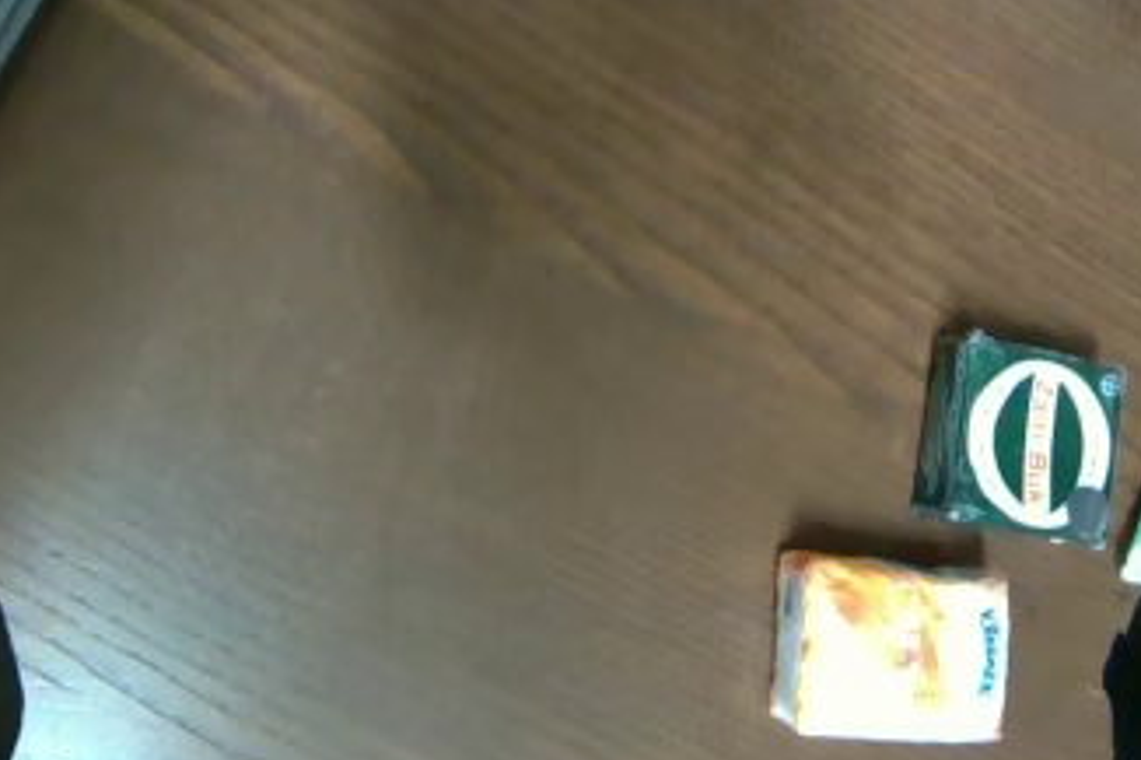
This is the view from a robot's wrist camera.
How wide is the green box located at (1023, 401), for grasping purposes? Approximately 65 millimeters.
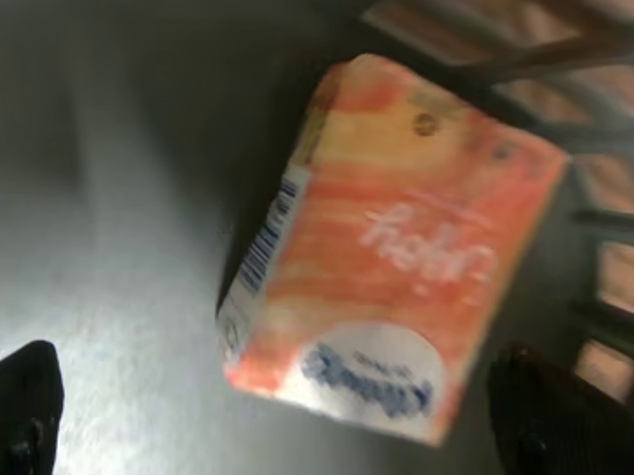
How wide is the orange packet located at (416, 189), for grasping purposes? Approximately 52 millimeters.
